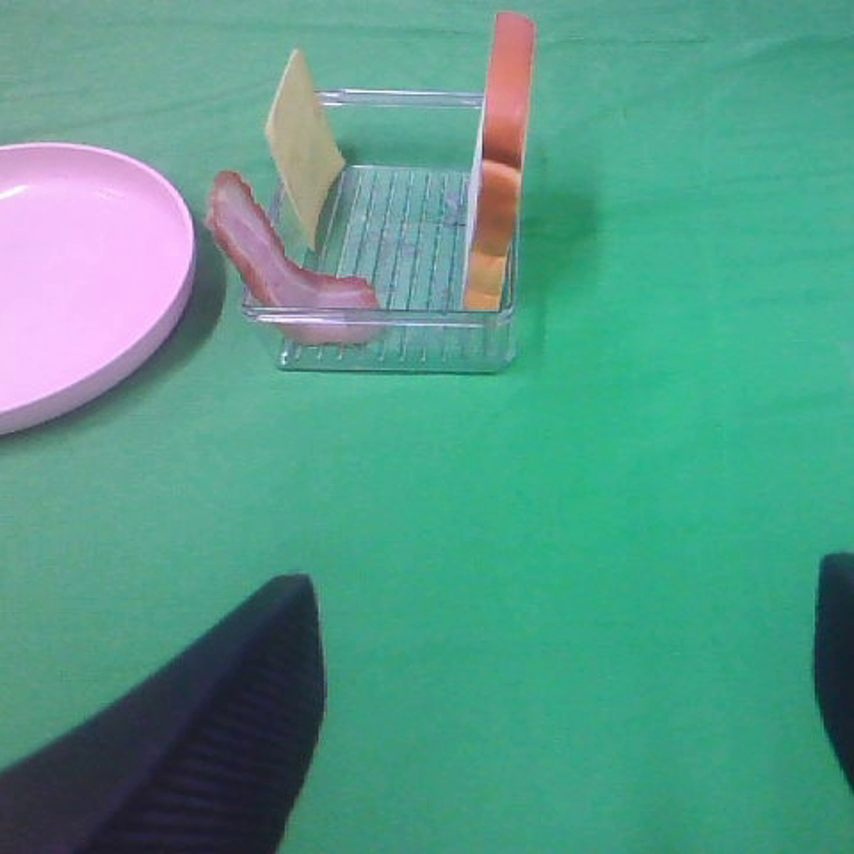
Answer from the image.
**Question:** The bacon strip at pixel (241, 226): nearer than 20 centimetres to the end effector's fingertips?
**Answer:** nope

